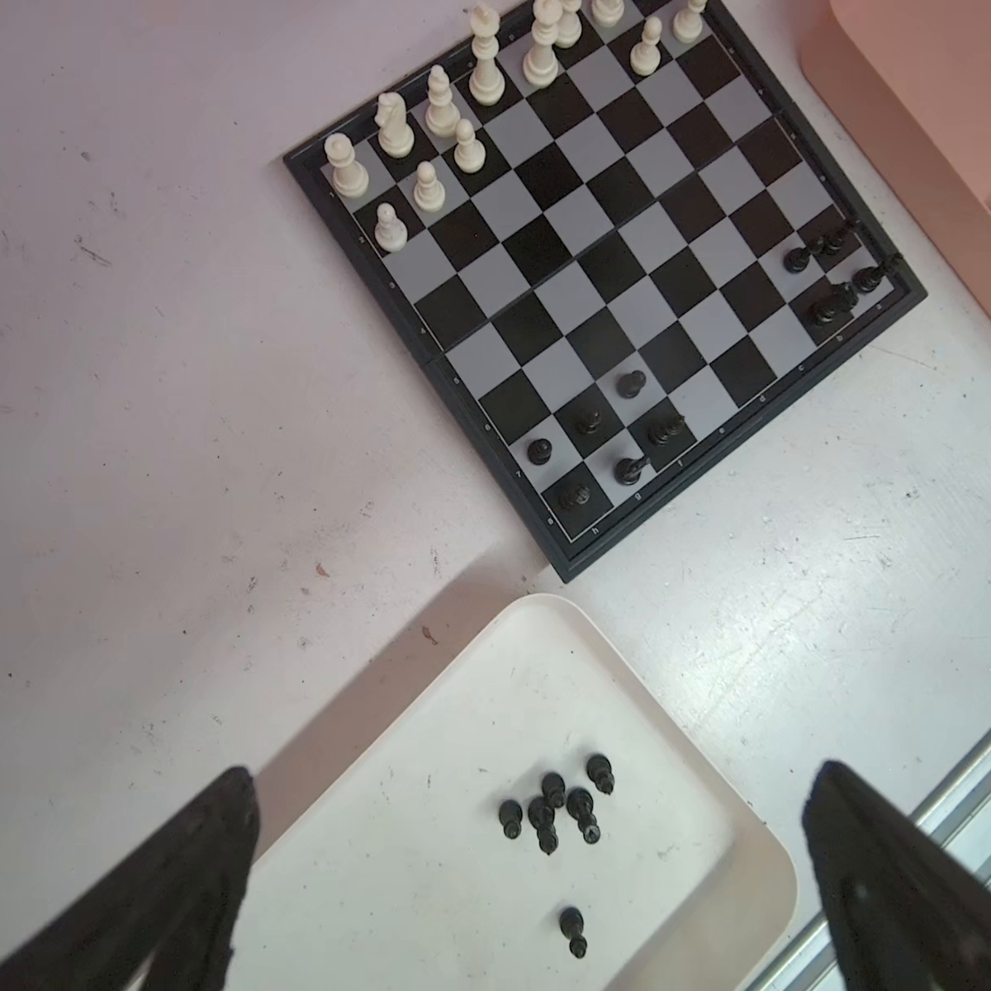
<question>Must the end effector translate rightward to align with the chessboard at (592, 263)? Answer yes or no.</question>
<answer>yes</answer>
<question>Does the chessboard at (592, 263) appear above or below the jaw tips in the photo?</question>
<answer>above</answer>
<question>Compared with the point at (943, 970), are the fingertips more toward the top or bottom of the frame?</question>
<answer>top</answer>
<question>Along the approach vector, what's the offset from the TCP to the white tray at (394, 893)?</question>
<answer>roughly 0.101 meters</answer>
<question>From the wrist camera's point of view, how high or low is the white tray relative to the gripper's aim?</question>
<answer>down 0.203 meters</answer>
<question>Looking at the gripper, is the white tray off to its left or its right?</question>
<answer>left</answer>
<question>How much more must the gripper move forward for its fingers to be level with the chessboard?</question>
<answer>roughly 0.248 meters</answer>
